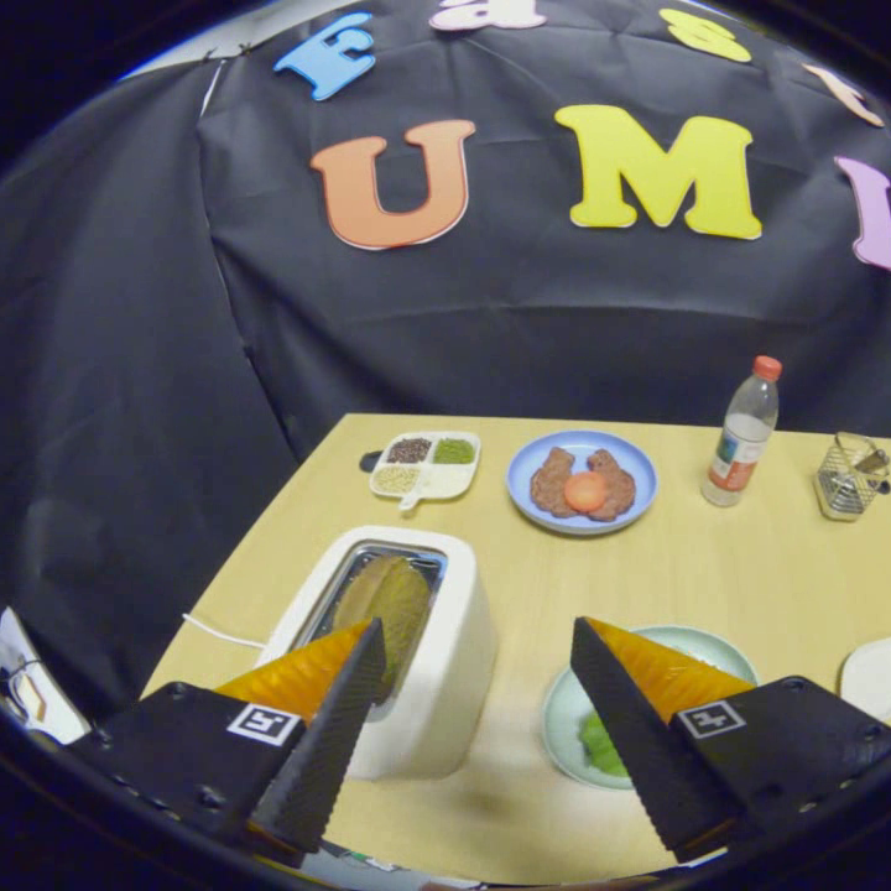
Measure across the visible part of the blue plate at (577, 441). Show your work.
Actual size ~ 21.7 cm
Opposite edges: (506, 483), (657, 483)
Size in pixels = 657 - 506 = 151 px
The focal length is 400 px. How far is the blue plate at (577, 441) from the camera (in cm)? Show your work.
Distance = focal length * actual size / size in pixels = 400 * 21.7 / 151 = 57.5 cm
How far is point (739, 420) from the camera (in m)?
0.413
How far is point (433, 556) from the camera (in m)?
0.278
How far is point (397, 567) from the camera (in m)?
0.222
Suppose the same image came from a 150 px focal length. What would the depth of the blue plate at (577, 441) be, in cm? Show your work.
Distance = focal length * actual size / size in pixels = 150 * 21.7 / 151 = 21.6 cm
